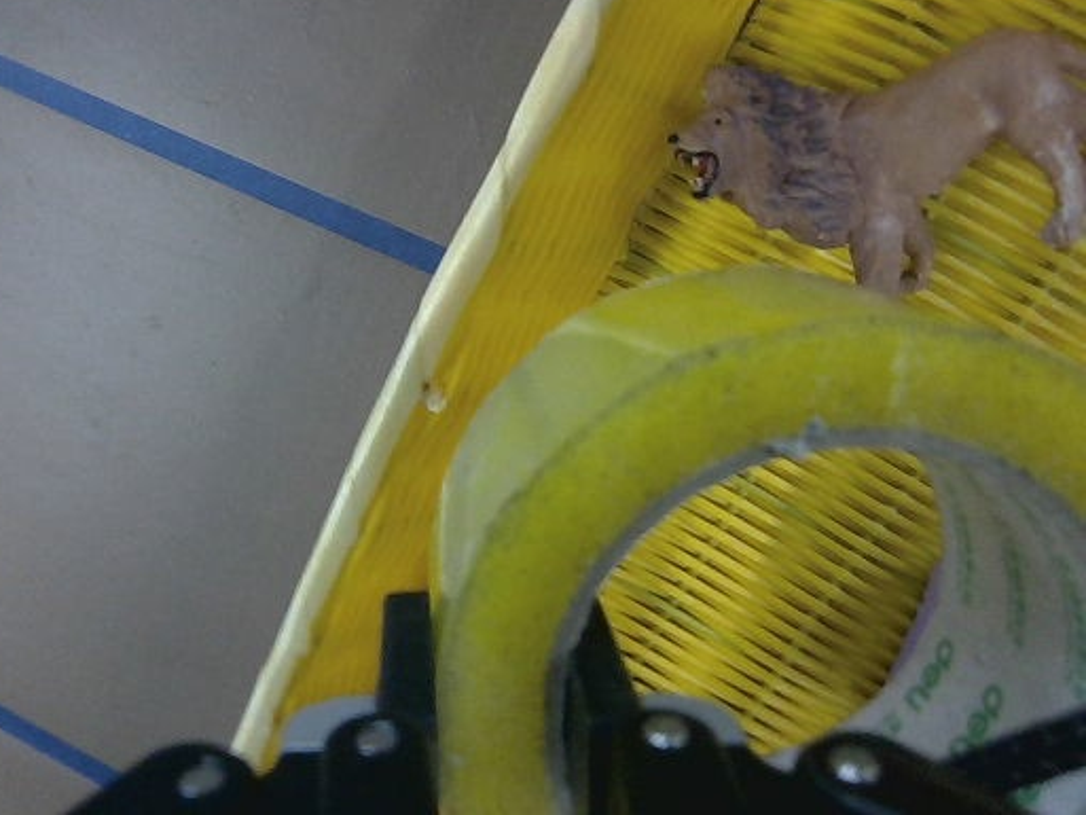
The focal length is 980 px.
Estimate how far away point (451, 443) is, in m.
0.27
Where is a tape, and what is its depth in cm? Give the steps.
Pixel: (684, 382)
Edges: (439, 644), (964, 326)
Size in pixels = √((964 - 439)² + (644 - 326)²) = 614 px
Actual size ≈ 8.1 cm
Distance = focal length × actual size / size in pixels = 980 × 8.1 / 614 = 12.9 cm
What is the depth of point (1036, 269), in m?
0.26
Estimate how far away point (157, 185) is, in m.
0.33
